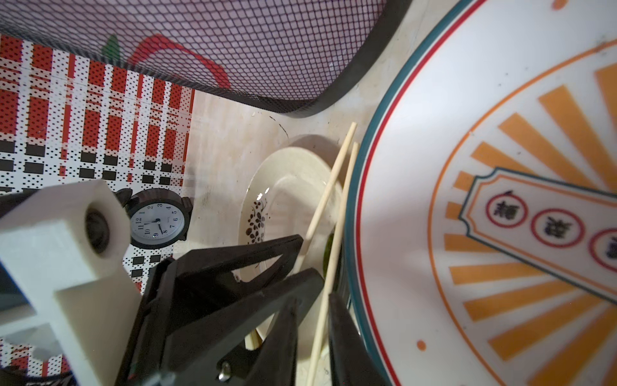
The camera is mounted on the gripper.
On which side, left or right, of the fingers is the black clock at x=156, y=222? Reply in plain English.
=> In this image, the black clock at x=156, y=222 sits on the gripper's left.
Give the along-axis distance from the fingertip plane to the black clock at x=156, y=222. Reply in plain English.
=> The approach depth from the fingertips to the black clock at x=156, y=222 is about 274 mm.
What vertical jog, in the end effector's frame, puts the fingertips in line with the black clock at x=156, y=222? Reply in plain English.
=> The up/down offset of the black clock at x=156, y=222 from the tool axis, in the tool frame, is 145 mm down.
